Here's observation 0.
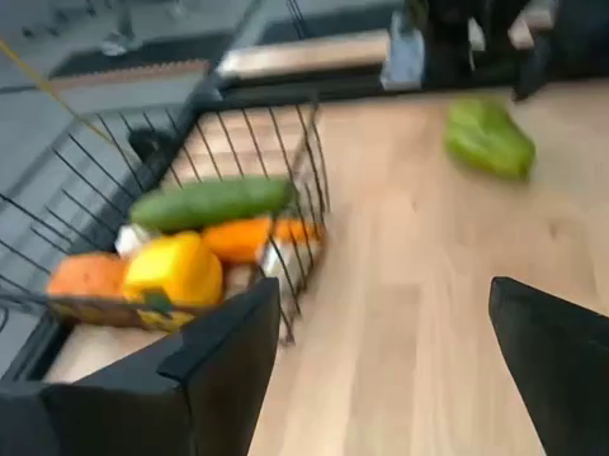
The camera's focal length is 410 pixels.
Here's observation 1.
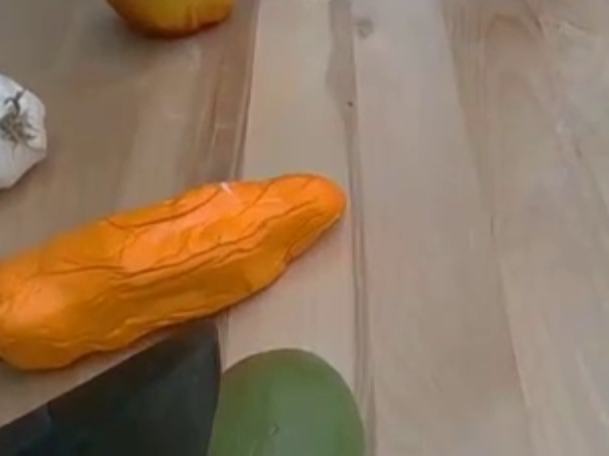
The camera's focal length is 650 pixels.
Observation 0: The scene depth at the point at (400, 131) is 49.5 centimeters.
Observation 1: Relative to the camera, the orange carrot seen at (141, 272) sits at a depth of 20.1 centimeters.
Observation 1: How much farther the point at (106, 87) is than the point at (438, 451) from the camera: 11.4 centimeters.
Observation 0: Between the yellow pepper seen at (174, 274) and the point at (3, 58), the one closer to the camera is the yellow pepper seen at (174, 274).
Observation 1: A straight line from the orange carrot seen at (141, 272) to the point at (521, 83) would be 18.8 centimeters long.
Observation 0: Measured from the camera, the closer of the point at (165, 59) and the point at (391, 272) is the point at (391, 272).
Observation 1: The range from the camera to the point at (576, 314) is 21.1 centimeters.
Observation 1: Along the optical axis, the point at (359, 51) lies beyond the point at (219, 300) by 9.2 centimeters.
